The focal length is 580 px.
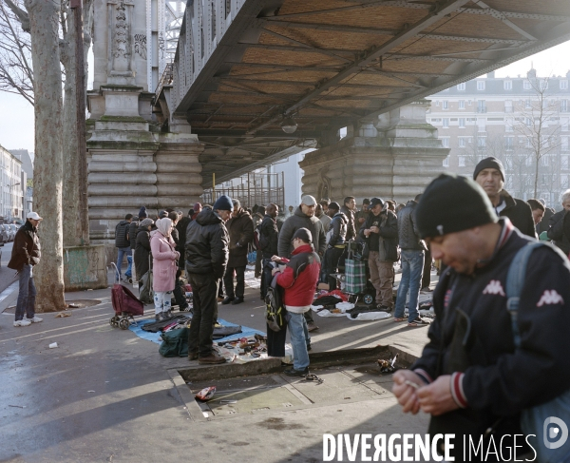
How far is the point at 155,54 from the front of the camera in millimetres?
44781

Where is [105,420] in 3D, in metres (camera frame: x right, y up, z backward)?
(-1.65, -1.75, -5.38)

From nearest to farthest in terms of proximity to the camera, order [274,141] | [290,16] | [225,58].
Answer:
[290,16], [225,58], [274,141]

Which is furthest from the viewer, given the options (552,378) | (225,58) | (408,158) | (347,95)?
(408,158)

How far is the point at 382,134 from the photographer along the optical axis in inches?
891

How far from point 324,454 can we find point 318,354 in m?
3.77

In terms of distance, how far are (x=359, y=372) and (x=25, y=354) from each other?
184 inches

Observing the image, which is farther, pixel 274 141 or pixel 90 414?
pixel 274 141

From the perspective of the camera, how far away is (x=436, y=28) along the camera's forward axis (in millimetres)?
11570

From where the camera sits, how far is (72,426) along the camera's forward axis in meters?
5.24

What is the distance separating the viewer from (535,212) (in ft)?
28.5

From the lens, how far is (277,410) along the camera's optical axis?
5.64m

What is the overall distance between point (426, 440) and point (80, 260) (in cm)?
1253

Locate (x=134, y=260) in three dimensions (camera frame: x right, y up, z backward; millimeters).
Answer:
(-3551, -672, -13719)

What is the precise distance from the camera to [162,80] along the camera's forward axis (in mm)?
22938

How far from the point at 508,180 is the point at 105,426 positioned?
248ft

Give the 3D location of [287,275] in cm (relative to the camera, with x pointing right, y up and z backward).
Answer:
(3, -51, -675)

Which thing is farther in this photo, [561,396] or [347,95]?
[347,95]

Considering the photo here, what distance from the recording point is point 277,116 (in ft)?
68.2

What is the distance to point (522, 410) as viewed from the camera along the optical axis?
2.12m

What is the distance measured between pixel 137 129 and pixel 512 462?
66.5ft

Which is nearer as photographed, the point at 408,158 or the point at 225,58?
the point at 225,58

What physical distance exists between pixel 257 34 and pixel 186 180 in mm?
10919
